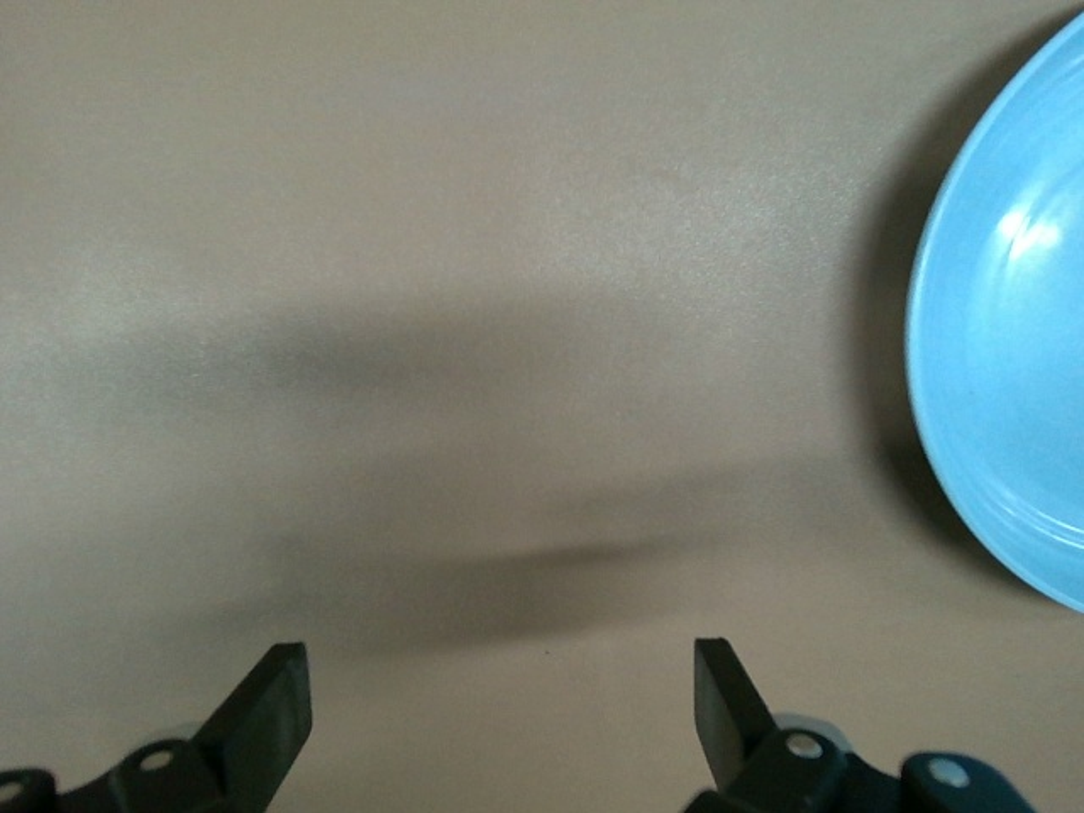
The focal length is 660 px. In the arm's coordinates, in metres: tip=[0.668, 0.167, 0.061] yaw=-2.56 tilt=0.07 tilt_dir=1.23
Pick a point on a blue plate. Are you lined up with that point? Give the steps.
Blue plate: at (995, 309)
Where the gripper would land: (523, 552)
Gap right in the image ≈ 0.148 m
Gap up in the image ≈ 0.082 m
Image right, in the arm's axes = (cos(yaw), sin(yaw)) = (cos(-2.56), sin(-2.56)) = (-0.836, -0.549)
Image up, in the arm's axes = (-sin(yaw), cos(yaw)) = (0.549, -0.836)
Move = gap right × image right + gap up × image up = 0.148 × (-0.836, -0.549) + 0.082 × (0.549, -0.836) = (-0.079, -0.150) m
Target = tip + move = (0.668, 0.167) + (-0.079, -0.150) = (0.589, 0.017) m
Distance to move = √((-0.079)² + (-0.150)²) = 0.170 m
Lined up (within 0.02 m)? 0.170 ≥ 0.02, so no
